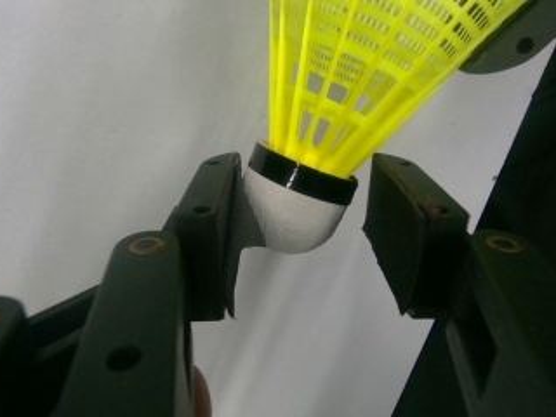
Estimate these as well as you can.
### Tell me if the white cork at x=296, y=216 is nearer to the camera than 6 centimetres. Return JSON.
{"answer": false}

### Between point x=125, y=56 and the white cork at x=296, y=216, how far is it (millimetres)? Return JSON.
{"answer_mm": 91}

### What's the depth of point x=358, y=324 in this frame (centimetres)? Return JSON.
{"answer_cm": 15.9}

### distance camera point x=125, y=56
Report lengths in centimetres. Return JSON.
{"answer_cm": 12.8}

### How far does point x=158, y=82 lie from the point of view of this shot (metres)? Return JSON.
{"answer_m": 0.131}

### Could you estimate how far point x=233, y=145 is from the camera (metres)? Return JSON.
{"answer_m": 0.139}

